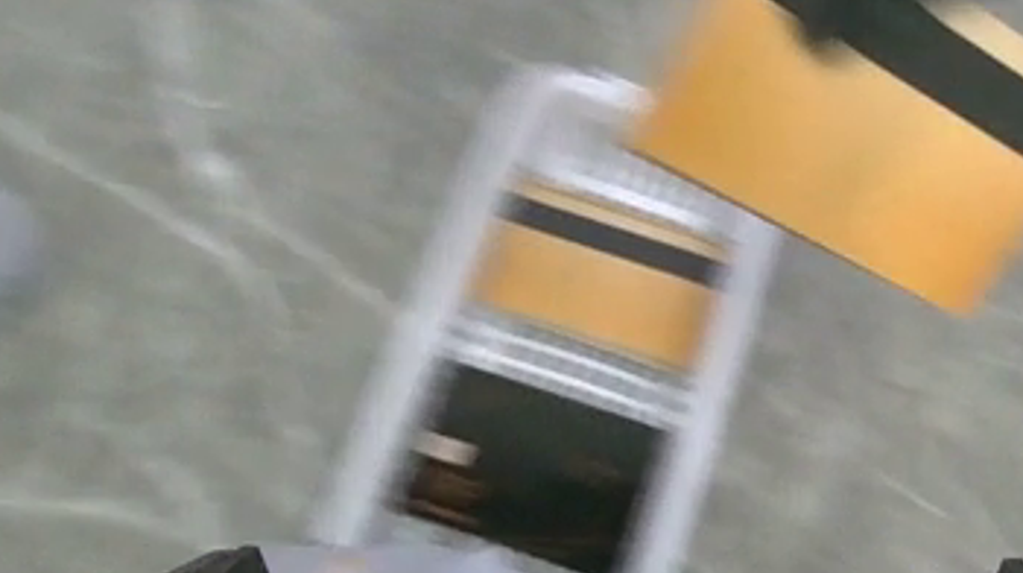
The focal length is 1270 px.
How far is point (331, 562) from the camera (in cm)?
39.5
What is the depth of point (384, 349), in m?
0.472
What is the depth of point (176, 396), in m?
0.452
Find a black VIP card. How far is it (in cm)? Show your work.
Pixel: (530, 460)
Edge pixels: (423, 434), (639, 508)
Span in the image = √((639 - 423)² + (508 - 434)²) = 228 px
Actual span ≈ 8.1 cm
Depth = focal length · actual span / span in the image = 1270 · 8.1 / 228 = 45.1 cm
